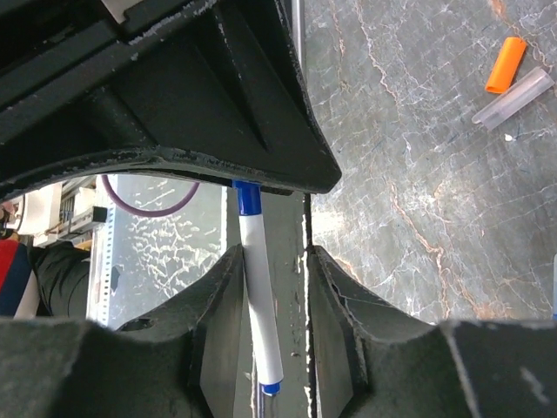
The camera sees the white barrel located at column 260, row 305 at a depth of 14.2 cm.
From where the picture was taken, pixel column 383, row 264 is about 27.3 cm away.
Looking through the camera, pixel column 85, row 40 is about 7.7 cm away.
Relative to the camera, pixel column 165, row 315 sits at a depth of 7.9 cm.
Along the camera's viewing axis, pixel column 143, row 93 is 9.2 cm out.
